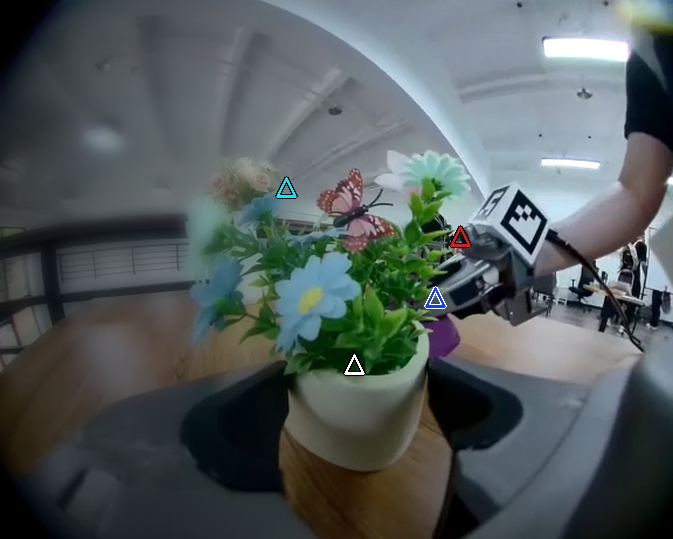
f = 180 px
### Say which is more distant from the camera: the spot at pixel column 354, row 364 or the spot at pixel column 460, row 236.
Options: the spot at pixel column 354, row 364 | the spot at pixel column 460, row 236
the spot at pixel column 460, row 236

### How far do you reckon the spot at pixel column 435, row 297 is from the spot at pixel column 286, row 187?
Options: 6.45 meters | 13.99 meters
6.45 meters

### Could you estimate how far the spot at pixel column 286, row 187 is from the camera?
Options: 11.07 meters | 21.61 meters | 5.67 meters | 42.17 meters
5.67 meters

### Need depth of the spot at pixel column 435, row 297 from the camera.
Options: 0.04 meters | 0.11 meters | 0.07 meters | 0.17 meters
0.17 meters

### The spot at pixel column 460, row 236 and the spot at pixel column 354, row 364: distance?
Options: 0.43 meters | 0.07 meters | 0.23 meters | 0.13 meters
0.23 meters

